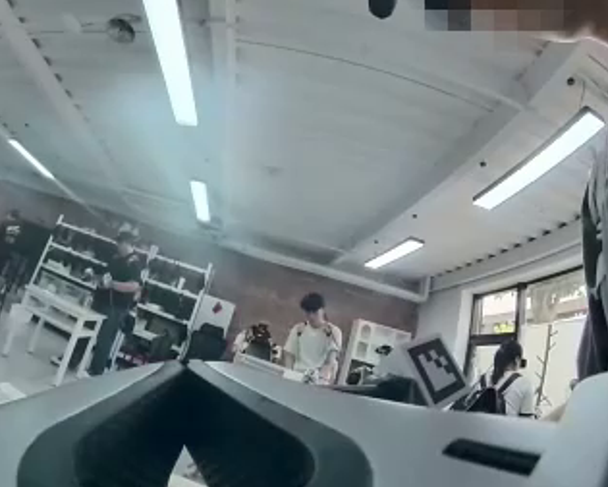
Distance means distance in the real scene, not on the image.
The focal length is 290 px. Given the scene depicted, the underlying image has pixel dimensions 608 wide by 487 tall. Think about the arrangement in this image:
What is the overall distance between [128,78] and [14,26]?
1.189 meters

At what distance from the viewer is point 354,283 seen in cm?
512.1

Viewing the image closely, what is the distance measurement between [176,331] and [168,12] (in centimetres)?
408.5

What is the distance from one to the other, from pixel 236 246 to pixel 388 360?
178.23 inches

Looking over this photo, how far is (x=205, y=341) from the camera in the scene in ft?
12.549

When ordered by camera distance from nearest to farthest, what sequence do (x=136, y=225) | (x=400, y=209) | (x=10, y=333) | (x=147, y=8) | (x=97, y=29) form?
(x=147, y=8), (x=97, y=29), (x=10, y=333), (x=400, y=209), (x=136, y=225)

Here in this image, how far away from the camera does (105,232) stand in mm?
3824

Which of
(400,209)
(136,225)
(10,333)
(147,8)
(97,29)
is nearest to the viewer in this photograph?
(147,8)

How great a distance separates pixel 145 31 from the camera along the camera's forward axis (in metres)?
1.595

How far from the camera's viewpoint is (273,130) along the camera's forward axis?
2.647 m

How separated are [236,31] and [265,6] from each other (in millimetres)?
284

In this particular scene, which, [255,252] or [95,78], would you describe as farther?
[255,252]

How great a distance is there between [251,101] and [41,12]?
78.71 inches

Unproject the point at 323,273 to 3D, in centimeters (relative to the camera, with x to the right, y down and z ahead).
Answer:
(32.0, 48.7, 499.6)

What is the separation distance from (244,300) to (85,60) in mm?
3886

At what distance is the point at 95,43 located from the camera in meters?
1.630

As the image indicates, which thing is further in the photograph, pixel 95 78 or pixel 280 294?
pixel 280 294

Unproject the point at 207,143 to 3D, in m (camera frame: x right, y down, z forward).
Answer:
(-1.013, -1.114, 2.984)

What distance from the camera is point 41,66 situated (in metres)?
1.689

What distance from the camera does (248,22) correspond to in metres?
1.594

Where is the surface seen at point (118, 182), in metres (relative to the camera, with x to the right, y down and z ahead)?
(-2.982, -1.004, 4.017)

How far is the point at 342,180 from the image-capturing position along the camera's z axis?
129.52 inches

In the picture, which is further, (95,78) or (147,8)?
(95,78)
